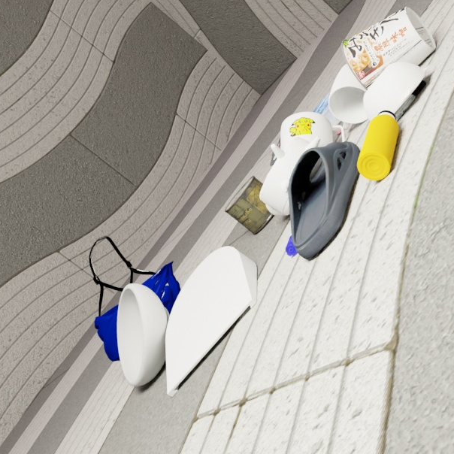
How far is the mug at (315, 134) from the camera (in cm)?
123.7
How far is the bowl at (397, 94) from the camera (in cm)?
106.1
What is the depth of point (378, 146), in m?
0.918
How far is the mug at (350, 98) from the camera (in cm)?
124.0
